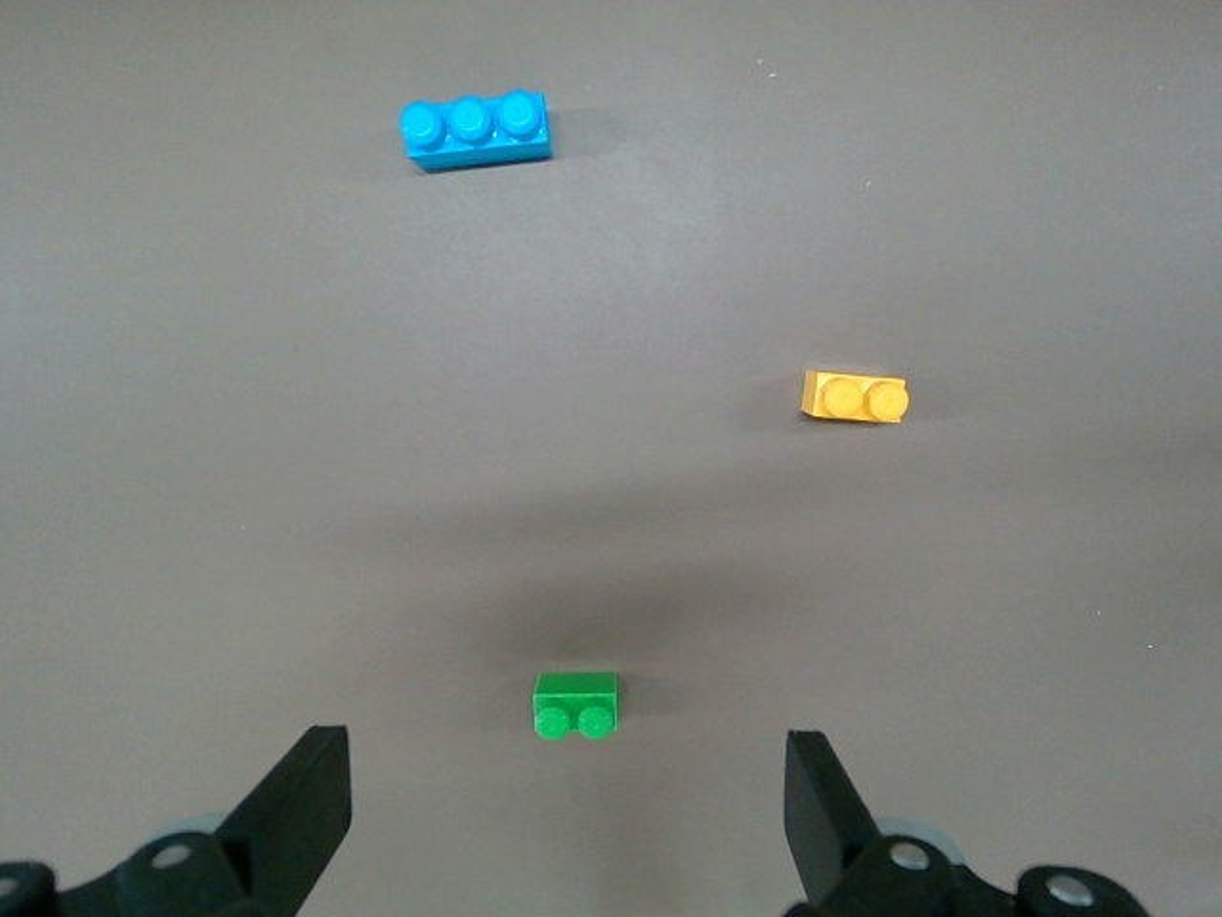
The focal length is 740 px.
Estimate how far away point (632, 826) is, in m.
0.619
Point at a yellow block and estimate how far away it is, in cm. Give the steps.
Pixel: (833, 396)
Opposite edges: (802, 393), (907, 402)
Size in the image = sqrt((907 - 802)^2 + (402 - 393)^2) = 105 px
True size: about 7.1 cm
Depth = focal length * true size / size in the image = 740 * 7.1 / 105 = 50.0 cm
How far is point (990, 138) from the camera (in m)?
0.523
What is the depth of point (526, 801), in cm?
61.4
